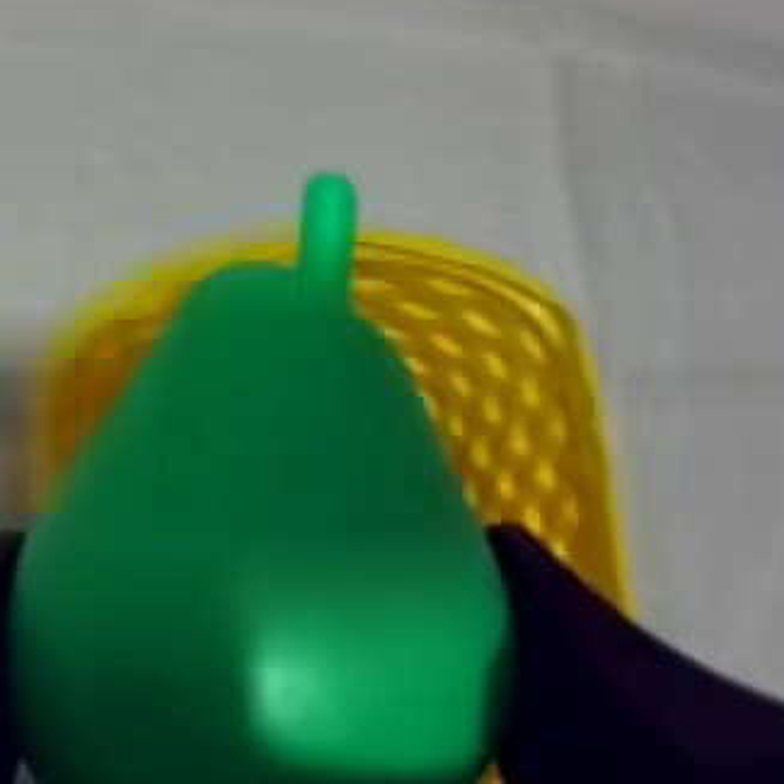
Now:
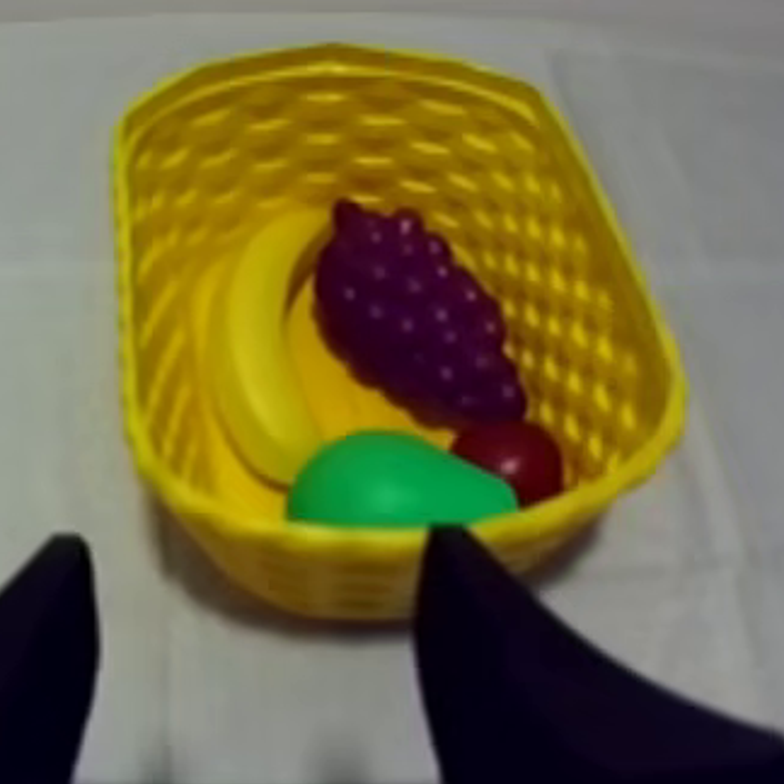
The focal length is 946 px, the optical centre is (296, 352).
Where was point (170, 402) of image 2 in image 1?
hidden
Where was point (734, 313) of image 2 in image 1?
[697, 461]
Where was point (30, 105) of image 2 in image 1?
out of view
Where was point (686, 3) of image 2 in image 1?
[723, 4]
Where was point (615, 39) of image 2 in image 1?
[634, 40]
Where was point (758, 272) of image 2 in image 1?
[732, 404]
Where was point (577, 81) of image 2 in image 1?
[583, 106]
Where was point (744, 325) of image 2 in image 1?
[704, 477]
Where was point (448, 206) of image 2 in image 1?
[422, 356]
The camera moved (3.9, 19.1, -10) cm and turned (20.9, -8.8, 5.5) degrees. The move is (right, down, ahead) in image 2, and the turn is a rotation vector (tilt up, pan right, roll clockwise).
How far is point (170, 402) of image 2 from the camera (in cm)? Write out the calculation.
Match in image 1: hidden, so can't triangulate
Depth by eye ≈ 34.4 cm
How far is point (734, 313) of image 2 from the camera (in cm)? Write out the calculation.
Match in image 1: (697, 461)
Lens distortion: too large to triangulate
Depth by eye ≈ 44.3 cm
